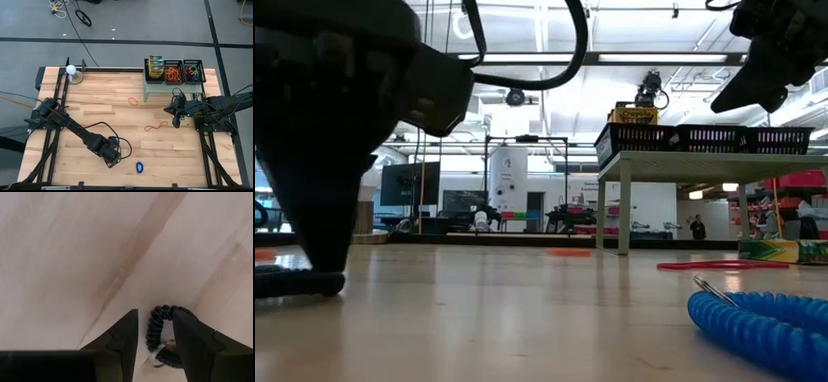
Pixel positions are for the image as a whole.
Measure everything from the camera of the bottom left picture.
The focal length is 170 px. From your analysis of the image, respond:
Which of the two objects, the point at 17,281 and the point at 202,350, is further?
the point at 17,281

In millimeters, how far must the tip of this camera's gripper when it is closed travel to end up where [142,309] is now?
11

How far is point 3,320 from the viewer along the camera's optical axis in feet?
0.354

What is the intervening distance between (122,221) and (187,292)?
0.060 m

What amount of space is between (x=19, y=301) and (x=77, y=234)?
5.2cm

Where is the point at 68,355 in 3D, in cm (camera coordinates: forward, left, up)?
(3.6, 1.2, -1.4)

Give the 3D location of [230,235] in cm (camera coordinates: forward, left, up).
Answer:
(10.2, -6.6, 3.2)

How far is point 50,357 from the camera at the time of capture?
36mm

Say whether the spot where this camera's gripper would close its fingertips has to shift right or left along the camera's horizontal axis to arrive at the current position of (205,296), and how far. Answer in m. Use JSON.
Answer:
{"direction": "right", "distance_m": 0.033}

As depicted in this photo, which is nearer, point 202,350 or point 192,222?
point 202,350

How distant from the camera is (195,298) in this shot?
0.362 feet

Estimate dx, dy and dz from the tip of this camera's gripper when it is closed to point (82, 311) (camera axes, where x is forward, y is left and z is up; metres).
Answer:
(0.001, 0.047, 0.005)

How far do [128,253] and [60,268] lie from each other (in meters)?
0.041

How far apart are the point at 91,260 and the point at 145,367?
0.083m

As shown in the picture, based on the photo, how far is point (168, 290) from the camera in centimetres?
10.8

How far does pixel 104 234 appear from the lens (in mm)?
99

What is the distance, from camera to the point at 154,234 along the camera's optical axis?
100 mm

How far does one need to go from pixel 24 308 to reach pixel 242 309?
144 millimetres

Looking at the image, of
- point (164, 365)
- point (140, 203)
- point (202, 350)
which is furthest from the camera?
point (164, 365)

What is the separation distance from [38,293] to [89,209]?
5.7cm

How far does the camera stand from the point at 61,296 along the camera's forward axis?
106mm

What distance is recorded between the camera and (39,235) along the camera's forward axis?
0.320ft

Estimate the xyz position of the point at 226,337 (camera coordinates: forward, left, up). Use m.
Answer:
(0.064, -0.040, -0.020)

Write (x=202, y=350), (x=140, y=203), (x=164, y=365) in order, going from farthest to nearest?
(x=164, y=365), (x=140, y=203), (x=202, y=350)

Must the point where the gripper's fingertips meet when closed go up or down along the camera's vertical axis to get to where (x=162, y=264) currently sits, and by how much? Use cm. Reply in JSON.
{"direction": "up", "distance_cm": 3.4}

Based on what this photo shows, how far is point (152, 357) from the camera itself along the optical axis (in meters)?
0.118
